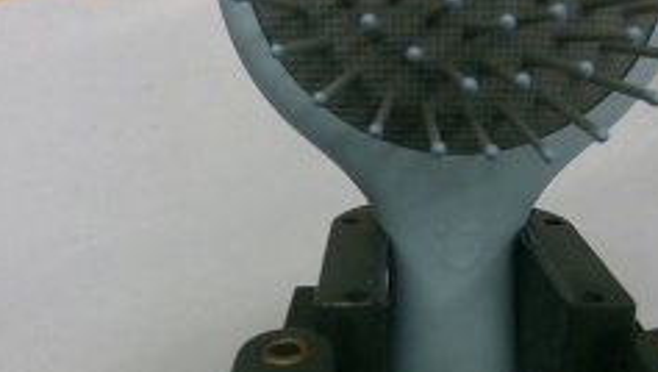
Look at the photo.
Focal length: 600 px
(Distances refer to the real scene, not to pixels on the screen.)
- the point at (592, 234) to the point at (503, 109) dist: 139 mm
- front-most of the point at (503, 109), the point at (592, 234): the point at (503, 109)
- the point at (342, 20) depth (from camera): 82 mm
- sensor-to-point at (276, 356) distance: 71 mm
